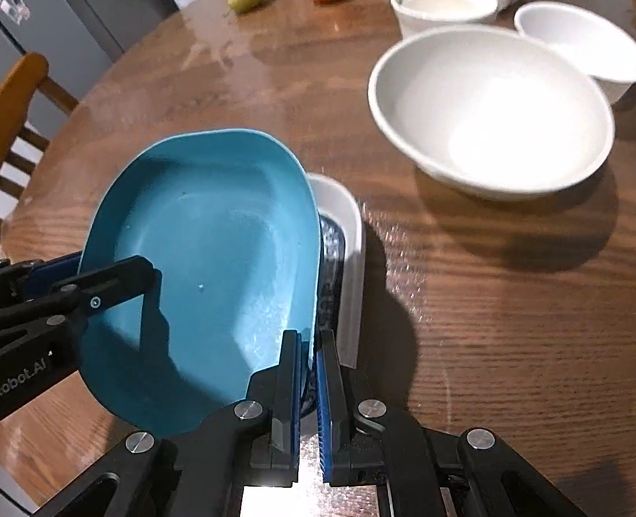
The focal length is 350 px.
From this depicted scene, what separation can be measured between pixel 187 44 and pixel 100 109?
162 mm

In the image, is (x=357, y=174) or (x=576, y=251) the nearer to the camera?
(x=576, y=251)

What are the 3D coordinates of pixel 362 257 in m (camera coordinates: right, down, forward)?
(0.021, -0.001, 0.171)

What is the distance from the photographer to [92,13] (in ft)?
2.646

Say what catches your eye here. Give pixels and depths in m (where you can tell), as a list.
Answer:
- large white bowl (491, 115): 0.204 m
- white ramekin (443, 7): 0.226 m
- smaller white bowl (583, 41)

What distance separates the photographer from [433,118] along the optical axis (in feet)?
0.686

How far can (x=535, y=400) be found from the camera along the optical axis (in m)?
0.139

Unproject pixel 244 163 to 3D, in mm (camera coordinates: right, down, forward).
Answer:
(-33, -43, 152)

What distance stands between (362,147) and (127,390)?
0.679 feet

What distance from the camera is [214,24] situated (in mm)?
430

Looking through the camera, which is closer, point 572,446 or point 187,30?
point 572,446

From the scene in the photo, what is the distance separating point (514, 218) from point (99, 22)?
1.356m

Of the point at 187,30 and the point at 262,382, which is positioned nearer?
the point at 262,382

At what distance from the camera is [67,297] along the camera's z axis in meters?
0.103

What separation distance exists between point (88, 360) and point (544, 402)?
0.217 metres

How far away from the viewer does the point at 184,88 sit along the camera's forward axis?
0.350 m

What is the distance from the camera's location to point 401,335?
17.3cm

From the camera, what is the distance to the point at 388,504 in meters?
0.051
